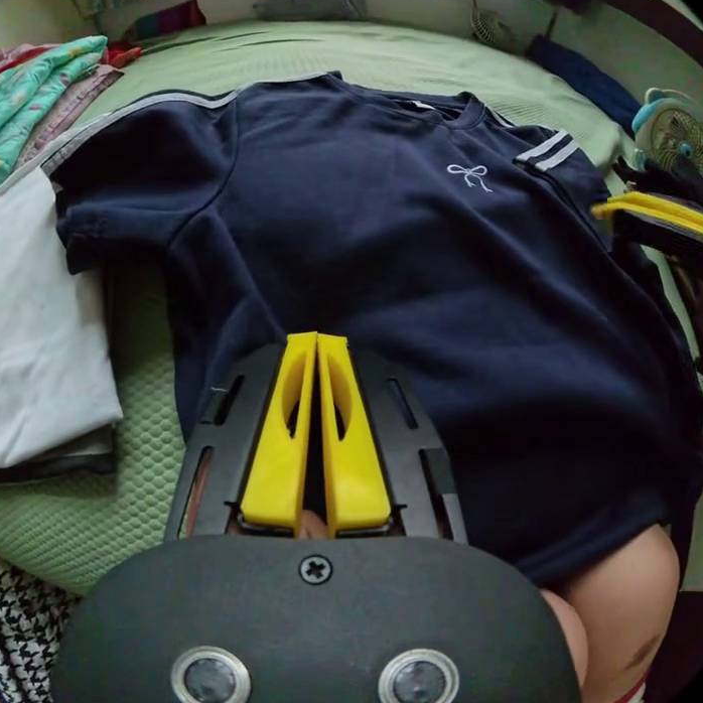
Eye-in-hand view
Depth check: which is nearer the camera, the spot at pixel (459,174) or the spot at pixel (491,311)?
[1] the spot at pixel (491,311)
[2] the spot at pixel (459,174)
Answer: 1
How far would I have to move to get from the spot at pixel (459,174) to the spot at pixel (423,362) in a straight line?
[1] 20.6 in
[2] 12.6 in
[3] 7.7 in
[4] 33.7 in
Answer: 3
depth of the spot at pixel (423,362)
[1] 10.5 in
[2] 6.6 in
Answer: 2
From where this photo was taken, how far away is the spot at pixel (532,454)?
[1] 14.0 in
[2] 9.3 in
[3] 6.2 in
Answer: 3
Which of the two, the spot at pixel (89,372) or the spot at pixel (168,171), is further from the camera?
[1] the spot at pixel (89,372)
[2] the spot at pixel (168,171)
Answer: 2
